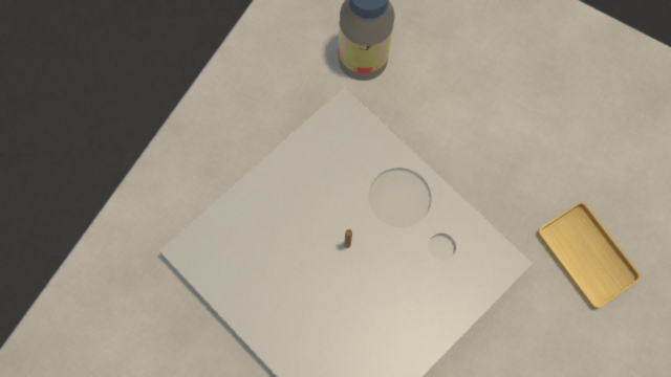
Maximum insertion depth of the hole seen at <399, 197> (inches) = 0.2
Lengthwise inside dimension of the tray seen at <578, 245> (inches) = 2.9
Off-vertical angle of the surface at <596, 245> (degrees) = 90
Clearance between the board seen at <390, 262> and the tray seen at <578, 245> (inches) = 0.8
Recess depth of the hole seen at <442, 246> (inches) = 0.3
